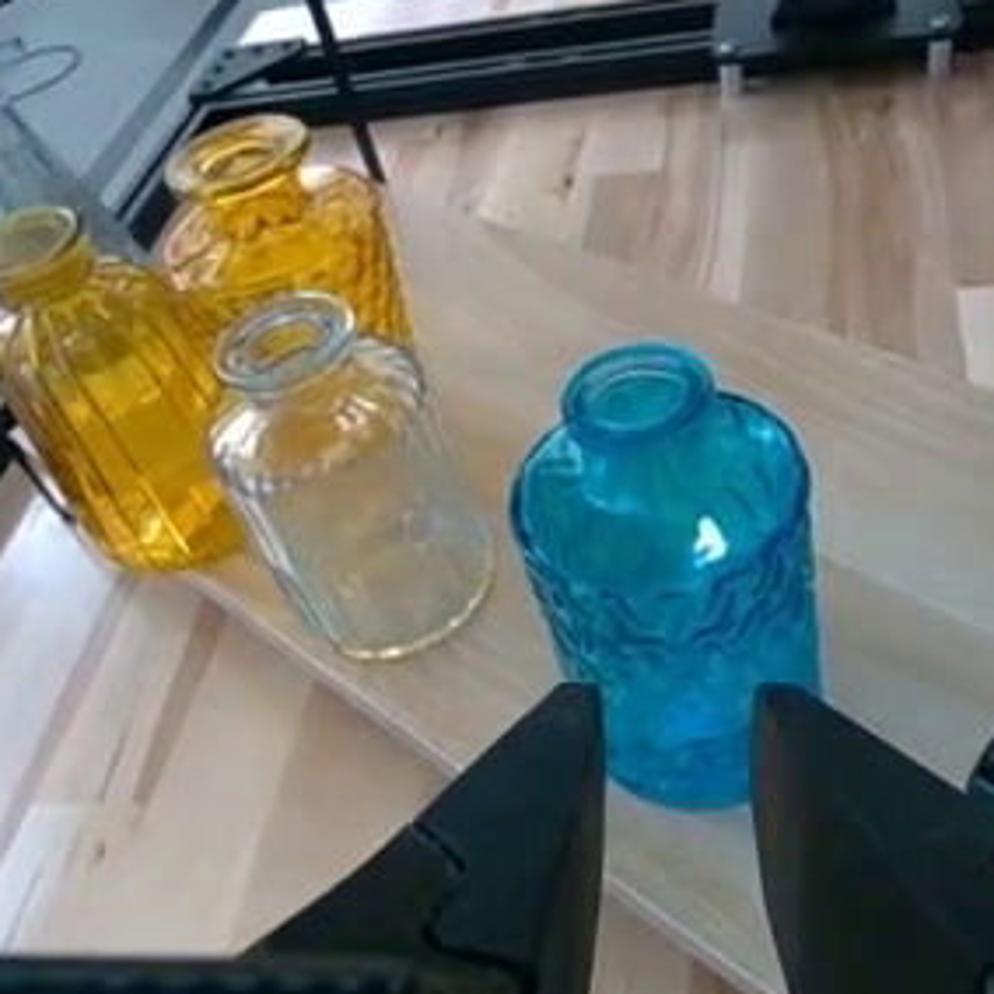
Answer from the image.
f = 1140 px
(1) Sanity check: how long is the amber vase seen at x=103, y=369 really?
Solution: About 11.7 centimeters
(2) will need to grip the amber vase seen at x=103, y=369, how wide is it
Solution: About 5.4 centimeters
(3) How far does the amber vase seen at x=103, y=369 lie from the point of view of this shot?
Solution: About 32.7 centimeters
